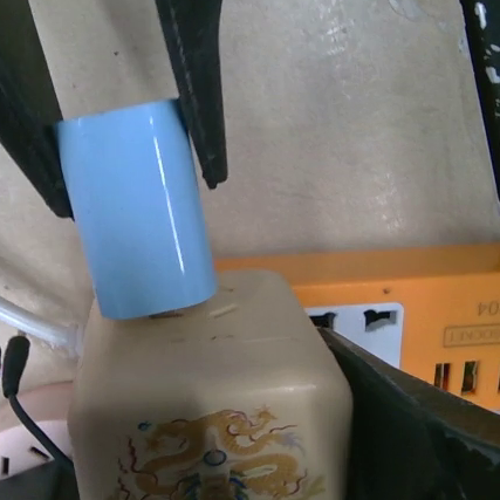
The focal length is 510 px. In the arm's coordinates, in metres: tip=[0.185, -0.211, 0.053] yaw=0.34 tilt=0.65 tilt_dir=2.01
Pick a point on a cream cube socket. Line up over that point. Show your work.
Cream cube socket: pixel (214, 403)
Where the gripper would land: (157, 338)
Offset right in the picture ≈ 0.017 m
Offset up in the picture ≈ 0.009 m (measured in the arm's xy plane; from this camera angle, the point appears below the landing spot)
Picture right, in the arm's axes = (cos(yaw), sin(yaw)) = (cos(0.34), sin(0.34)) = (0.943, 0.333)
Picture up, in the arm's axes = (-sin(yaw), cos(yaw)) = (-0.333, 0.943)
Move = offset right * picture right + offset up * picture up = 0.017 * (0.943, 0.333) + 0.009 * (-0.333, 0.943) = (0.013, 0.014) m
New position = tip + move = (0.185, -0.211) + (0.013, 0.014) = (0.198, -0.197) m
Distance to move = sqrt(0.013^2 + 0.014^2) = 0.019 m
Lined up to begin with (within 0.02 m)? 0.019 < 0.02, so yes
